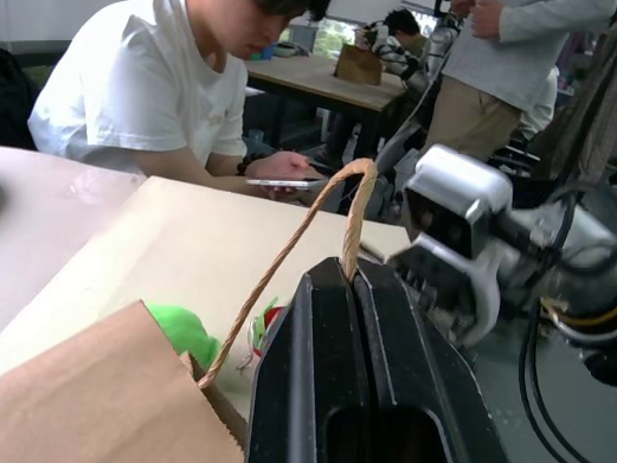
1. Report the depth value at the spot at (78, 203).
about 0.543 metres
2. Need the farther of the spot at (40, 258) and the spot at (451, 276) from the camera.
the spot at (40, 258)
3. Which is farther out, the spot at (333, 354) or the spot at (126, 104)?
the spot at (126, 104)
